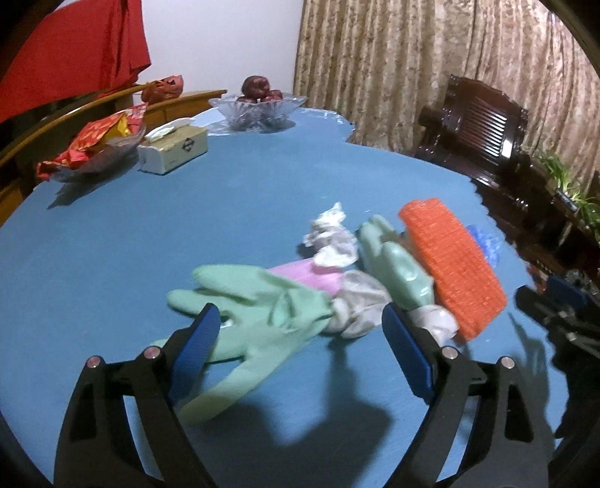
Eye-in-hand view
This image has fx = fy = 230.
<question>Which is at less depth: pixel (376, 110) or pixel (335, 258)?</question>
<answer>Pixel (335, 258) is the nearer one.</answer>
<question>What's the depth to pixel (160, 72)? Measure in cm.</question>
<answer>Roughly 95.0 centimeters.</answer>
<question>From this vantage point, how far off is pixel (354, 328)? Measure in cm.</question>
<answer>13.4 centimeters or so.</answer>
<question>So how far is pixel (335, 258) from pixel (174, 271)? Measure in cm.</question>
<answer>Best guess: 14.5 centimeters.</answer>
<question>What's the camera depth reading for pixel (174, 271)? Measure in cm.</question>
<answer>That's 19.0 centimeters.</answer>
